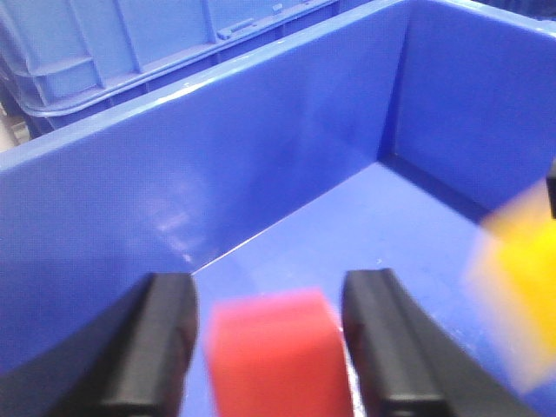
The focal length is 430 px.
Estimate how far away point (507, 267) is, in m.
0.16
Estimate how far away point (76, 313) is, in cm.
32.7
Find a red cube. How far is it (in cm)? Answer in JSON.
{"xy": [274, 355], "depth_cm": 10.3}
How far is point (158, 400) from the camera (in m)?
0.07
